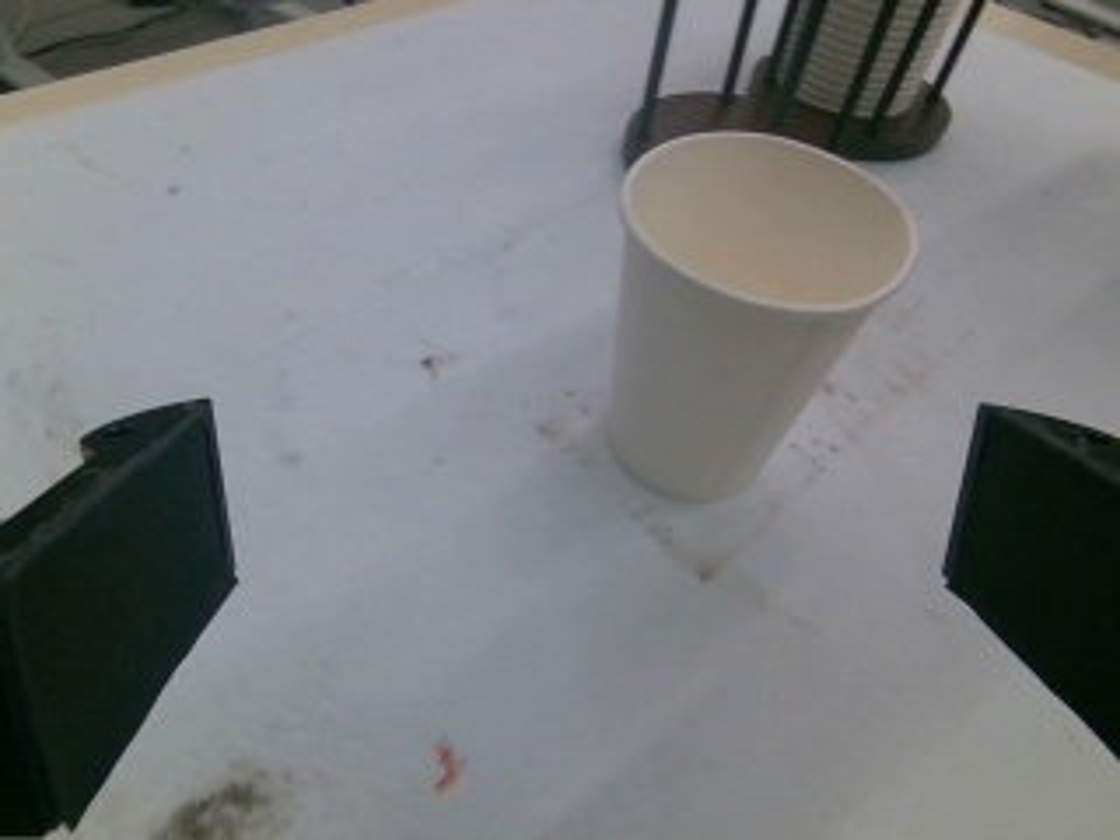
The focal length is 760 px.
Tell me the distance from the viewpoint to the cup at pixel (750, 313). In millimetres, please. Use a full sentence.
The distance from the camera to the cup at pixel (750, 313) is 171 mm.
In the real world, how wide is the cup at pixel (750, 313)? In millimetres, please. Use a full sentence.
Width-wise, the cup at pixel (750, 313) comes in at 60 mm.
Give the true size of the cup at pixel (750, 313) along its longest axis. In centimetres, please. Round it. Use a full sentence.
Judging from the image, the cup at pixel (750, 313) is about 10 cm long.
